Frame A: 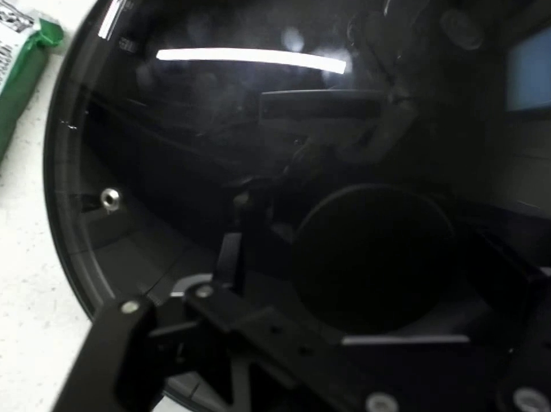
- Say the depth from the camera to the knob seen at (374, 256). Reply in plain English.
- The depth is 5.8 in.
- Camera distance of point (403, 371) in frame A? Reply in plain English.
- The depth is 3.3 in.
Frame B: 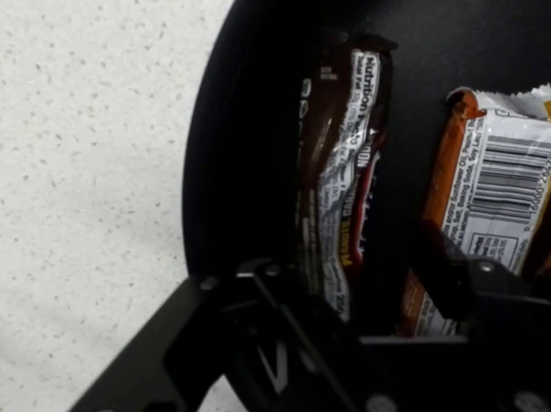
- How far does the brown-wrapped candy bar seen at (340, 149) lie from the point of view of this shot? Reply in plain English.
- About 6.3 in from the camera.
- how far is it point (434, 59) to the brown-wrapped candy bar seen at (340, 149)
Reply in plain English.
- My estimate is 2.2 in.
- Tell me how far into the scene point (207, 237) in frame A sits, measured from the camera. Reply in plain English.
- Close to 10.0 in.
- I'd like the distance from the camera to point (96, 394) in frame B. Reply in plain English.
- About 3.1 in from the camera.
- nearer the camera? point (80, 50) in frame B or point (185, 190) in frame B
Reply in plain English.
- Going with point (185, 190) in frame B.
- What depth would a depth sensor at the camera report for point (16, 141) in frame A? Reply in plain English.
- Estimated at 9.9 in.
